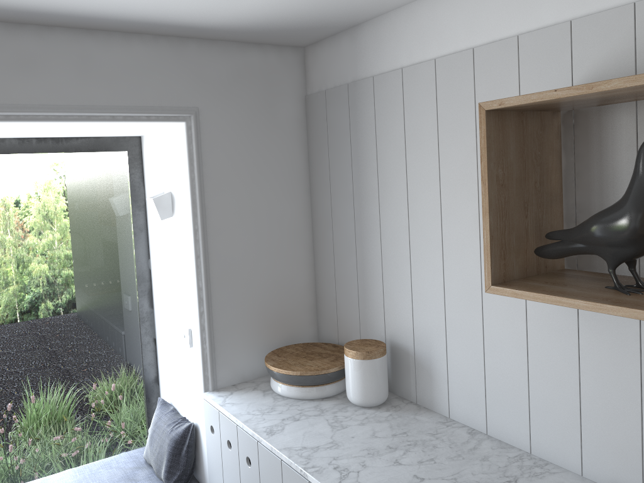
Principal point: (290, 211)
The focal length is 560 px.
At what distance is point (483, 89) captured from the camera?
164 centimetres

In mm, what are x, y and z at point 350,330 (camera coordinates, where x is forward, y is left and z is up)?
(2298, -252, -491)

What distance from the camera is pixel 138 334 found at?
2.68 metres

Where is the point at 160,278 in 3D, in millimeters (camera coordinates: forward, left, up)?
(2581, 599, -312)

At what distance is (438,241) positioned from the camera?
6.06 ft

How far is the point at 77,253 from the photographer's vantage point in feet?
8.29

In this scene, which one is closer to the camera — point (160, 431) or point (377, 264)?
point (377, 264)

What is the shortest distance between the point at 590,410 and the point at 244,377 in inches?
52.0

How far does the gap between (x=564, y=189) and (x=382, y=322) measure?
903 millimetres

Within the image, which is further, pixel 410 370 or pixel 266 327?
pixel 266 327

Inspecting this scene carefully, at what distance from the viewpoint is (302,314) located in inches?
97.0

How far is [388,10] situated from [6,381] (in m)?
2.16

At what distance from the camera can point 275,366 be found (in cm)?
213

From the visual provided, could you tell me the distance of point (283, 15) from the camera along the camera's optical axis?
1.93 metres

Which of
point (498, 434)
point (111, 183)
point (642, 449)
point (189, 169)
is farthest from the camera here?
point (111, 183)

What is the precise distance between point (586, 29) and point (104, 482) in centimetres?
242

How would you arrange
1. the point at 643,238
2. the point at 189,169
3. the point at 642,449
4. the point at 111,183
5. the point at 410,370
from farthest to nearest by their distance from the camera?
the point at 111,183 > the point at 189,169 > the point at 410,370 > the point at 642,449 > the point at 643,238

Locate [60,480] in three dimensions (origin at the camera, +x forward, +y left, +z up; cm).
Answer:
(241, 99, -117)

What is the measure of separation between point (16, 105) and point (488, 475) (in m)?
1.83

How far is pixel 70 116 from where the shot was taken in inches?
76.4

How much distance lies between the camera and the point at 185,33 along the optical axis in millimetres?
2092

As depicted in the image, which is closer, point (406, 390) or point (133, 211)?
point (406, 390)

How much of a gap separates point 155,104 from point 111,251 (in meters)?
0.85
